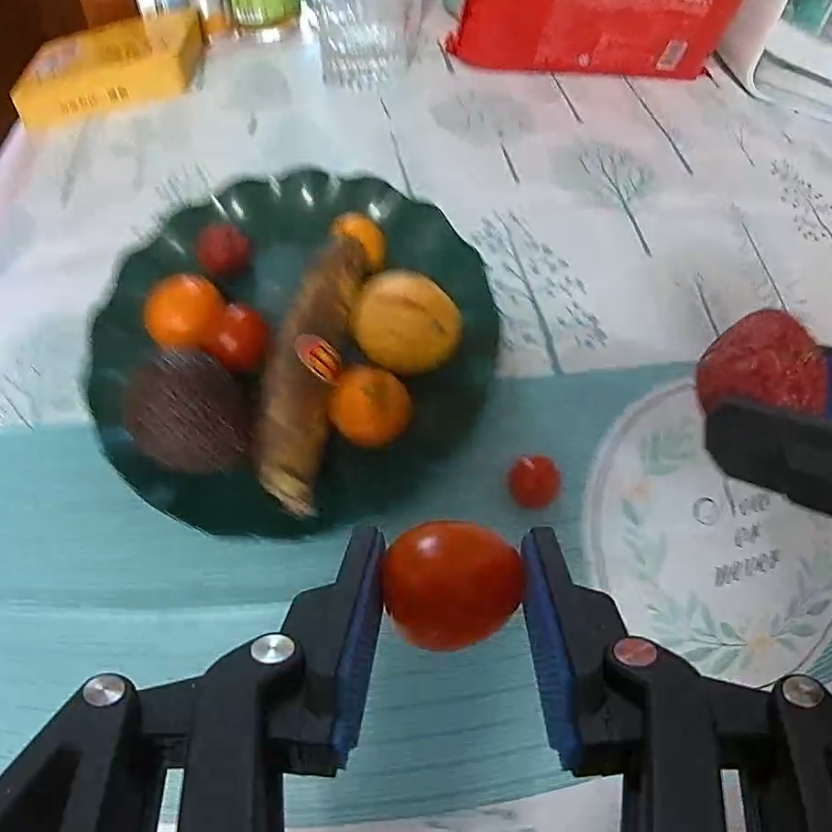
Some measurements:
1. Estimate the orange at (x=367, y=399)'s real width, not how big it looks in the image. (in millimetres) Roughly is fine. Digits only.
40
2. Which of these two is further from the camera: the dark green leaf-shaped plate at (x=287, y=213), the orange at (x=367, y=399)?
dark green leaf-shaped plate
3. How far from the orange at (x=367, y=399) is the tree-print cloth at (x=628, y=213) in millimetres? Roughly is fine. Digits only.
259
